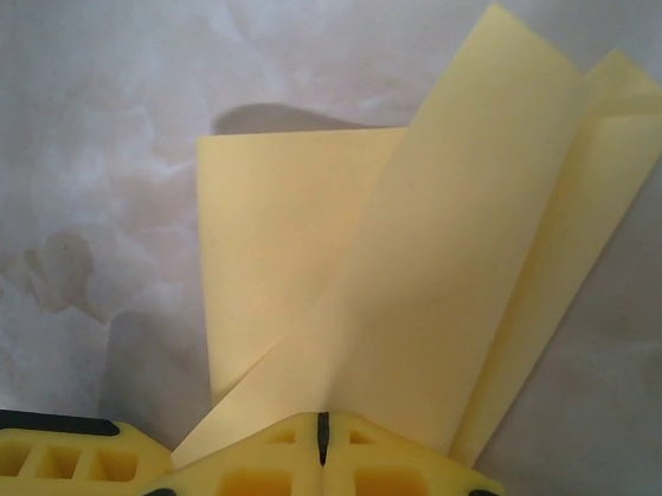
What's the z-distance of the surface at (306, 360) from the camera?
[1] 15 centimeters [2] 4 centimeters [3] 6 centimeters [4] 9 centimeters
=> 4
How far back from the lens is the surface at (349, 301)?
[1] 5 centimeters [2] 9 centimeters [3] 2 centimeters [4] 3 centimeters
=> 2
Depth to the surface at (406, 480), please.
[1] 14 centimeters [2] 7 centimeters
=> 2
